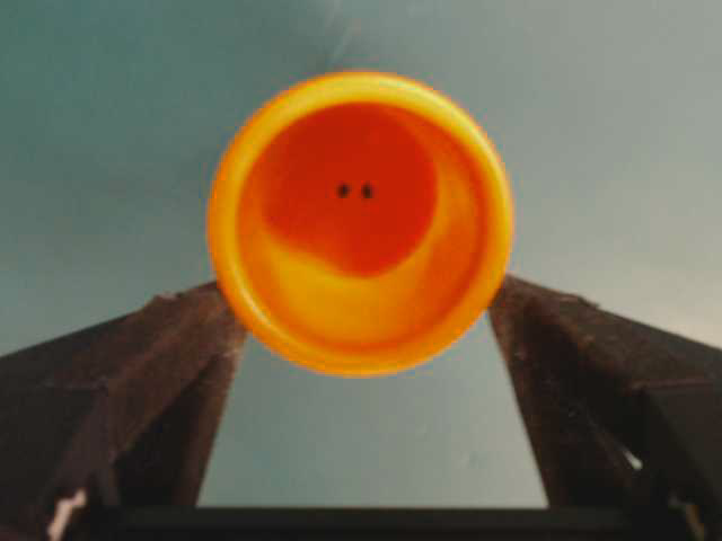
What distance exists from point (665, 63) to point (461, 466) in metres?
0.138

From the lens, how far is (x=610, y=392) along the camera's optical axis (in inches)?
3.88

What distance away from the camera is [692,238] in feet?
0.714

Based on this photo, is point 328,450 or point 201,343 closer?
point 201,343

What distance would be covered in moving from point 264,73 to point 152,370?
0.108 meters

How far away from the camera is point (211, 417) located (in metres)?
0.149

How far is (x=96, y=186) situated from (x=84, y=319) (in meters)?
0.041

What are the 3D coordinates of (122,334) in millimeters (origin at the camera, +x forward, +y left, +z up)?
(122, 38, -12)

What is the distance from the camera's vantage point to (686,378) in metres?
0.094

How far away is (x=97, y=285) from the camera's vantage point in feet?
0.706

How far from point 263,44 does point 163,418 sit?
0.109 m

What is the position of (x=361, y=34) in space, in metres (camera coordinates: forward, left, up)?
(0.198, -0.004, 0.064)

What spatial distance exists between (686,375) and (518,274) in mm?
124

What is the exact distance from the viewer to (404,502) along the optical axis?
0.785ft

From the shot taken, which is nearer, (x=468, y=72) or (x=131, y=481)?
(x=131, y=481)

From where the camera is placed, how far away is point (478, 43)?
0.655ft

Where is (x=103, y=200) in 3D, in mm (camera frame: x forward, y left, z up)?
(208, 71, 19)

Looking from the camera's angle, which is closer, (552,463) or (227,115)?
(552,463)

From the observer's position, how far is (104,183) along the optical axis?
207 millimetres

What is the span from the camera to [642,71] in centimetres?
20.3

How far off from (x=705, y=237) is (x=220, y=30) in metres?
0.156
